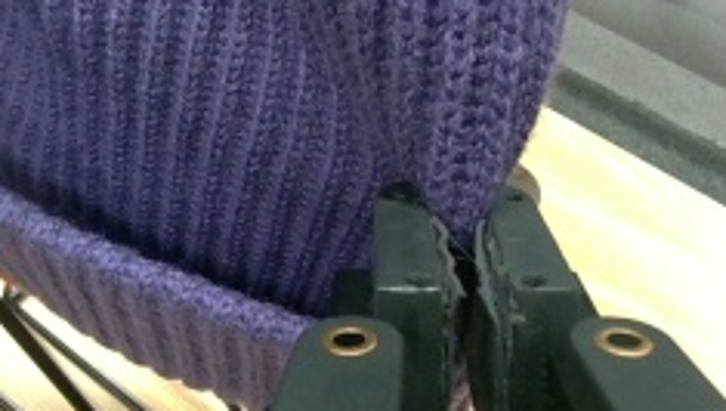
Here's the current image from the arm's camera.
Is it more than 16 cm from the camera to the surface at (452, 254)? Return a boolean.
False

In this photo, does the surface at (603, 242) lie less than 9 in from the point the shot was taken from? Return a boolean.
False

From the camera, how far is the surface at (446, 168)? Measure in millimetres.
96 mm

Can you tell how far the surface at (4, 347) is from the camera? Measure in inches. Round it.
12 in

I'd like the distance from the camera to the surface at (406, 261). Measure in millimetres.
84 mm

